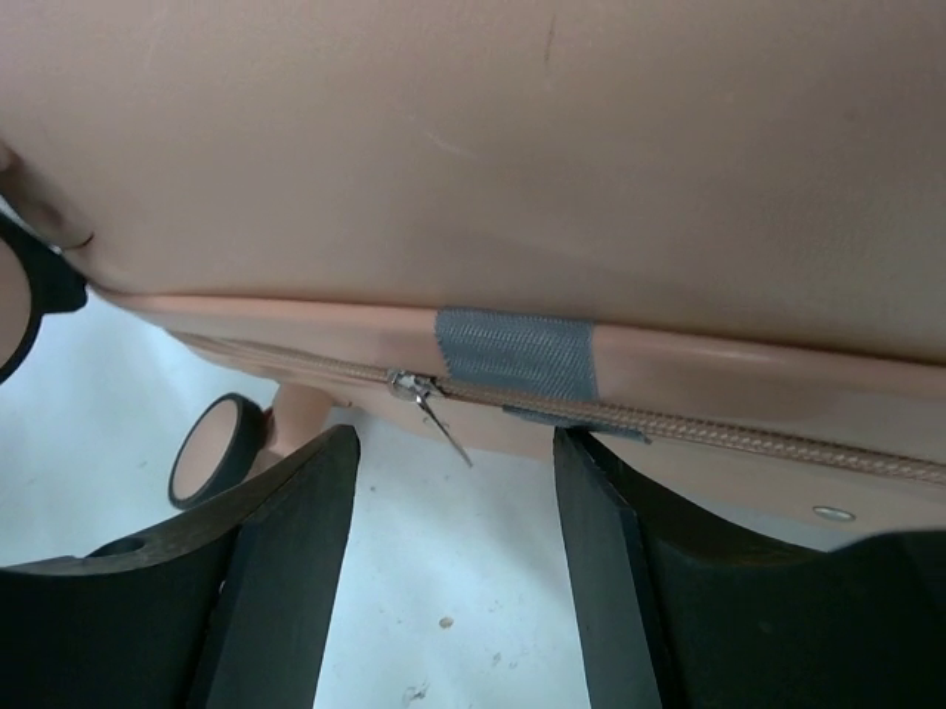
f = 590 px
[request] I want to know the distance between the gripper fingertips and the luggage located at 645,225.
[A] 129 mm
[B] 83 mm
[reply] [B]
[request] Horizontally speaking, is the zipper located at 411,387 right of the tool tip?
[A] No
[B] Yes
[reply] [A]
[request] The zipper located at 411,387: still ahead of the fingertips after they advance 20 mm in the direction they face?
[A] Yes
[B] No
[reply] [B]
